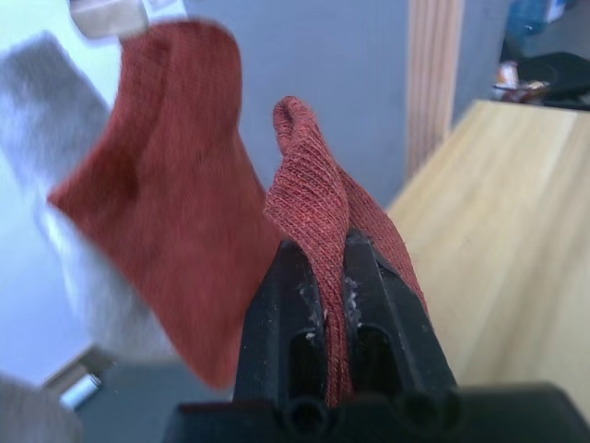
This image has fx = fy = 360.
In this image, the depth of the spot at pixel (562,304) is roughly 8.6 inches.
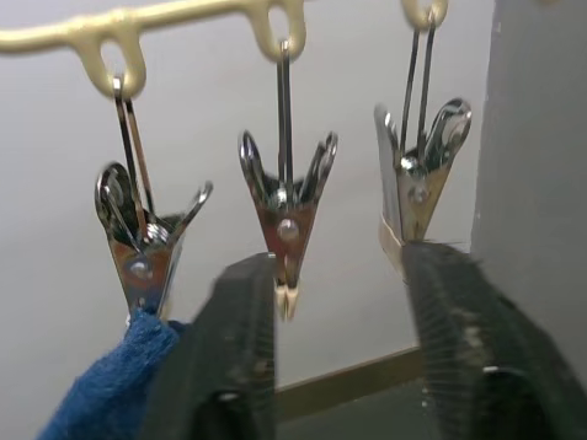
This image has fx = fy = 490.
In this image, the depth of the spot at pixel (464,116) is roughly 6.0 inches.
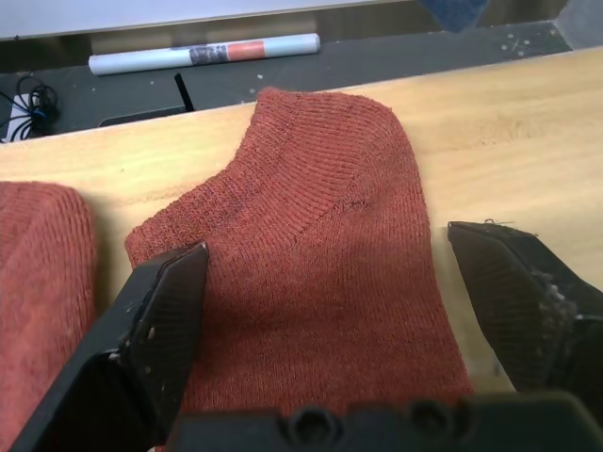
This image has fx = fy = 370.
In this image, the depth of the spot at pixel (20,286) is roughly 3.6 inches.
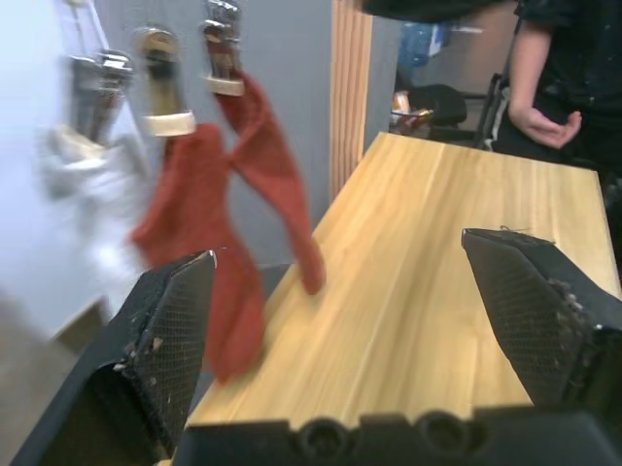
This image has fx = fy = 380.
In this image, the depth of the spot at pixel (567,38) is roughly 33.8 inches.
